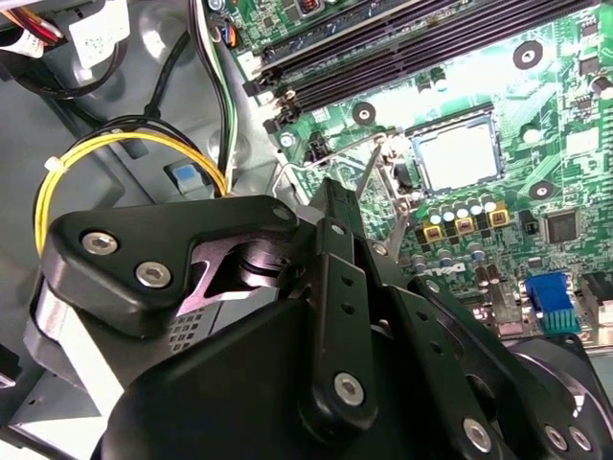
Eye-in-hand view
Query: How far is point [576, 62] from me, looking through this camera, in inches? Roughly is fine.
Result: Approx. 6 in.
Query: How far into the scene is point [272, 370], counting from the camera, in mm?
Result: Approx. 69 mm.
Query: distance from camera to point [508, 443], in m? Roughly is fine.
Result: Approx. 0.08 m.
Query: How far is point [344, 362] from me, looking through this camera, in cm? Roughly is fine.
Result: Approx. 7 cm.
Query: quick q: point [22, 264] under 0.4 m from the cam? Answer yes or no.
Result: Yes.
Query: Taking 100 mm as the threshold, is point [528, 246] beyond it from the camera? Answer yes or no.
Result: Yes.
